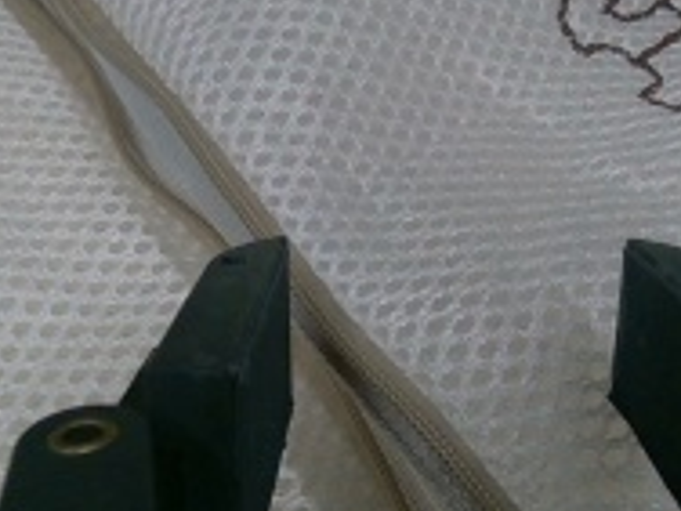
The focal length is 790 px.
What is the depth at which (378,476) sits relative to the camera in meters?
0.126

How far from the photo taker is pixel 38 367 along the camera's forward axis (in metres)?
0.131

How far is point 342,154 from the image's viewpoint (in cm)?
12.9

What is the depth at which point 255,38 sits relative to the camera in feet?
0.451

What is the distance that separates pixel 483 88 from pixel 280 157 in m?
0.042

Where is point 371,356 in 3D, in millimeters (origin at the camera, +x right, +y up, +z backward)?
(5, -14, -112)

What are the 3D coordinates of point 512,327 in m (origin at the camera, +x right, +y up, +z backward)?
(0.025, -0.011, -0.114)

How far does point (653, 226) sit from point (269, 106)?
6.6cm

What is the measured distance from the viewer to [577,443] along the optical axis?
0.355 ft

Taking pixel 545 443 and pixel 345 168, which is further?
pixel 345 168

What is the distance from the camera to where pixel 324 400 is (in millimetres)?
129

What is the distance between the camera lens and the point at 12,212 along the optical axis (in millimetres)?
143

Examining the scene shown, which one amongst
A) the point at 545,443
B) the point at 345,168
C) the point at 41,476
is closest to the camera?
the point at 41,476

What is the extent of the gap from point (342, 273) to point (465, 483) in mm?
35

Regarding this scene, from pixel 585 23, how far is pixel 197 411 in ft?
0.394

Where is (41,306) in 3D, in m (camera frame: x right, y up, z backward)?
(-0.050, -0.009, -0.136)

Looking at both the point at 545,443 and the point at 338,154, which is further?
the point at 338,154

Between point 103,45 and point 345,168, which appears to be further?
point 103,45

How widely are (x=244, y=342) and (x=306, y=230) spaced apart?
0.048 m

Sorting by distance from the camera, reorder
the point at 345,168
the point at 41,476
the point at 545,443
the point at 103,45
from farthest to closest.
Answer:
1. the point at 103,45
2. the point at 345,168
3. the point at 545,443
4. the point at 41,476

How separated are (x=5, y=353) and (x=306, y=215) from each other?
55mm

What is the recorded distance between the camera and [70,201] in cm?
14.5

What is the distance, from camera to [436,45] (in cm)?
14.4
